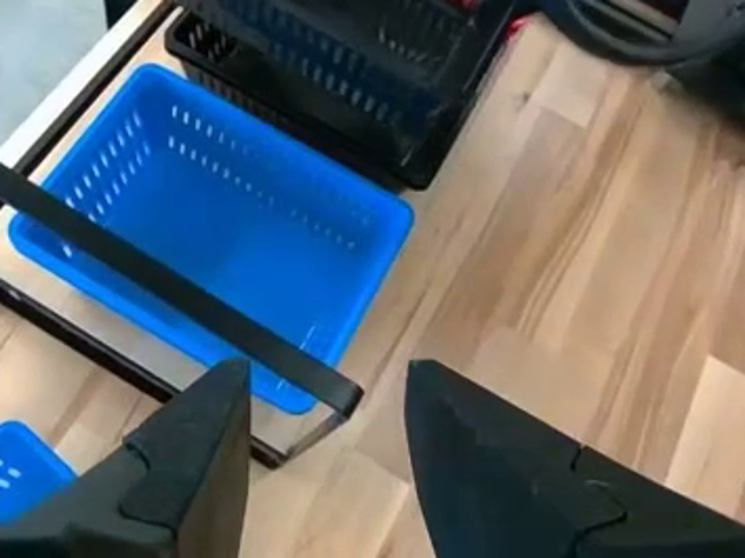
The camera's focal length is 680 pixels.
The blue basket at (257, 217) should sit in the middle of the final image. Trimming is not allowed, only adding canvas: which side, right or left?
left
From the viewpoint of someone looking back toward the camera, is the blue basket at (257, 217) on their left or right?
right
